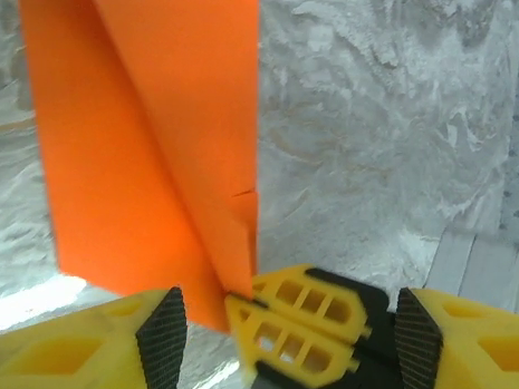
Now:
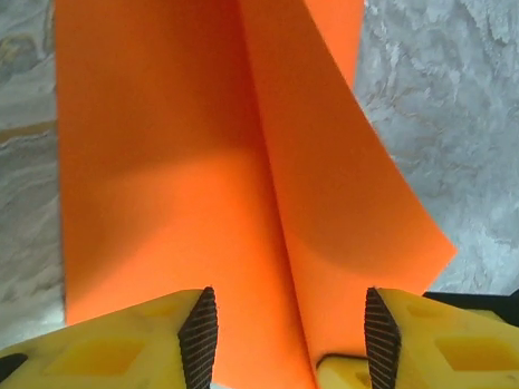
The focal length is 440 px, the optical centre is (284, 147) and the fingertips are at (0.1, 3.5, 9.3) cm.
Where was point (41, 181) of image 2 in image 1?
[10, 162]
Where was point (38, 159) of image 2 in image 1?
[7, 148]
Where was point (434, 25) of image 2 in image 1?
[318, 53]
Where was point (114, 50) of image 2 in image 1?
[57, 77]
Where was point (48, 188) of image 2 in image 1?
[15, 167]
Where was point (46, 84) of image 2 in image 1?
[12, 98]
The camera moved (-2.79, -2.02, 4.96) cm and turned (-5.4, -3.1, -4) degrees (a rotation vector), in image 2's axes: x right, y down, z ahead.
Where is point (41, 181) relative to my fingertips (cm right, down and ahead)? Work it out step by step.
Match in image 1: (10, 162)
Lens distortion: small
Corrected for the turn = (10, 162) rotated by (5.4, 3.1, 4) degrees = (42, 103)
Disparity in y = 103 − 181 = -78 px
Pixels from centre = 103 − 147 = -44 px
Depth = (focal length × move down − pixels from centre × move ahead) ÷ disparity = (440 × (-2.02) − (-44) × 4.96) ÷ (-78) = (-888.8 − (-218.24)) ÷ (-78) = -670.56 ÷ (-78) = 8.6 cm
Right of the camera = (x − centre x) × depth ÷ focal length = (41 − 284) × 8.6 ÷ 440 = -4.7 cm
Down from the camera = (y − centre y) × depth ÷ focal length = (181 − 147) × 8.6 ÷ 440 = 0.7 cm
From the fingertips = (right, down, depth) − fingertips = (-4.7, 0.7, 8.6) − (0.1, 3.5, 9.3) = (-4.8, -2.8, -0.7) cm
Between the fingers? no
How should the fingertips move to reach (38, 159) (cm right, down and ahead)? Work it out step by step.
Match in image 1: (7, 148)
Lens distortion: small
Corrected for the turn = (7, 148) rotated by (5.4, 3.1, 4) degrees = (40, 89)
Disparity in y = 89 − 159 = -70 px
Pixels from centre = 89 − 147 = -58 px
Depth = (focal length × move down − pixels from centre × move ahead) ÷ disparity = (440 × (-2.02) − (-58) × 4.96) ÷ (-70) = (-888.8 − (-287.68)) ÷ (-70) = -601.12 ÷ (-70) = 8.6 cm
Right of the camera = (x − centre x) × depth ÷ focal length = (38 − 284) × 8.6 ÷ 440 = -4.8 cm
Down from the camera = (y − centre y) × depth ÷ focal length = (159 − 147) × 8.6 ÷ 440 = 0.2 cm
From the fingertips = (right, down, depth) − fingertips = (-4.8, 0.2, 8.6) − (0.1, 3.5, 9.3) = (-4.9, -3.3, -0.7) cm
Between the fingers? no
